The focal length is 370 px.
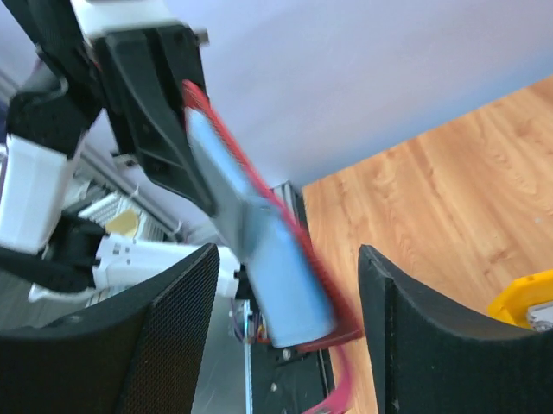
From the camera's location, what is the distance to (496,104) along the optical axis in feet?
2.260

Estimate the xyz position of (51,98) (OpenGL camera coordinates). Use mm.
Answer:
(-187, 90, -321)

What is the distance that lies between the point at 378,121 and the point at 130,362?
2.470ft

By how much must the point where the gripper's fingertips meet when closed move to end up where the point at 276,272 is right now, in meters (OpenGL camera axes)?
(-0.005, -0.013, -0.031)

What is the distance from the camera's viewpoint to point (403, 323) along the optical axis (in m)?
0.081

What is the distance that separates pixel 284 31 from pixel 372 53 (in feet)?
0.544

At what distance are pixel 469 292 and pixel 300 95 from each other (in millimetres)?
455

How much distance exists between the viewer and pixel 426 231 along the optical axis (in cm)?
60.0

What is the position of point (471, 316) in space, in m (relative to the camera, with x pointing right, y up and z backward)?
(0.042, -0.023, -0.076)

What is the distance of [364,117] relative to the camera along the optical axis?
2.460 ft

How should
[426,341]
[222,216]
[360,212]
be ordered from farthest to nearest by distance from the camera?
1. [360,212]
2. [222,216]
3. [426,341]

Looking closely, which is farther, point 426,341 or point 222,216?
point 222,216

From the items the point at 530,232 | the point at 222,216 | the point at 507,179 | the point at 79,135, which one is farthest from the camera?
the point at 507,179

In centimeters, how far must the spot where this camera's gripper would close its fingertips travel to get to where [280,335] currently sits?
5.4

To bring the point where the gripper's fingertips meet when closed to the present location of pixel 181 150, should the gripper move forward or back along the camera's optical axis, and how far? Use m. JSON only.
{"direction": "forward", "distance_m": 0.086}

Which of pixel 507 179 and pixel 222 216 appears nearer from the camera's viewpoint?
pixel 222 216

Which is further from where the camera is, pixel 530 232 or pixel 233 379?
pixel 233 379

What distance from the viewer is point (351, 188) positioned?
75.0cm

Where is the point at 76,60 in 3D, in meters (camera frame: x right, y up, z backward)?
(-0.160, 0.118, -0.309)

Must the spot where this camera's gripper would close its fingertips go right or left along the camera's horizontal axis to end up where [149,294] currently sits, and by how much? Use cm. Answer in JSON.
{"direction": "left", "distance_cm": 3.7}

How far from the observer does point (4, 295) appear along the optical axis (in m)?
3.029

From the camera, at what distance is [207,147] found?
0.661ft

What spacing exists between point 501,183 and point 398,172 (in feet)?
0.604

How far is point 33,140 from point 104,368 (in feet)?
1.171

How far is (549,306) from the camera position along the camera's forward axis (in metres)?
0.423

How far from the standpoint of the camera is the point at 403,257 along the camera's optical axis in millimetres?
594

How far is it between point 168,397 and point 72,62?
302mm
